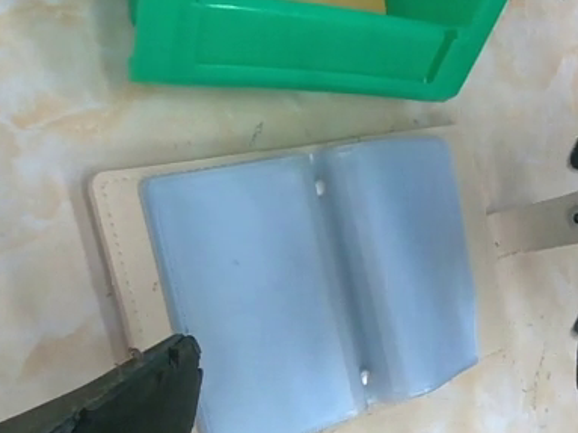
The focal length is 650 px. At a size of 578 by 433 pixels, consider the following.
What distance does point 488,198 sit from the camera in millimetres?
288

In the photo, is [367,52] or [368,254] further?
[368,254]

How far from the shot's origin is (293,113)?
24.7 centimetres

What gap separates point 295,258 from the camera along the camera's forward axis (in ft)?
0.770

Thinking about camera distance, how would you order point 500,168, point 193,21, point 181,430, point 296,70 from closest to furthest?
point 181,430, point 193,21, point 296,70, point 500,168

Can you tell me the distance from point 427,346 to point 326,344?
1.74 inches

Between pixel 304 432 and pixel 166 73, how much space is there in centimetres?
12.5

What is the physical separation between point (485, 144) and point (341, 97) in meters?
0.077

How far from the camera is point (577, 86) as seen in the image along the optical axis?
328 mm

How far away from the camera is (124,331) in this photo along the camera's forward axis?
0.681ft

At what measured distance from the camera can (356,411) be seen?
0.235 m

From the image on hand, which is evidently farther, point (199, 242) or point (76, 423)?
point (199, 242)

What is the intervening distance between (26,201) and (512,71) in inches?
8.64

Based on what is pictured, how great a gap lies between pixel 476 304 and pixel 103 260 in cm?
15.5

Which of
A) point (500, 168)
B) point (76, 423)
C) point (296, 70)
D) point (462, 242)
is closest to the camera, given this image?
point (76, 423)

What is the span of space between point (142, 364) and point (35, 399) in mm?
85

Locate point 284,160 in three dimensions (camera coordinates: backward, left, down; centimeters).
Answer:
(-23.6, 0.1, -1.9)

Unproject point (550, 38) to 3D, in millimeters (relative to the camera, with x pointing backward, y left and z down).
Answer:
(-322, -132, -91)

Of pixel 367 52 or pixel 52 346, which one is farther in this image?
pixel 367 52

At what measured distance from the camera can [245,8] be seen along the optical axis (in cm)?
19.2

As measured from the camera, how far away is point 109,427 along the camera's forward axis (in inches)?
4.11

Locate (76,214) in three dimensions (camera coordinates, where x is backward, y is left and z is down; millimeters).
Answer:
(-207, 63, 0)

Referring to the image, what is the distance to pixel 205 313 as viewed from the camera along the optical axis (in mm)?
218
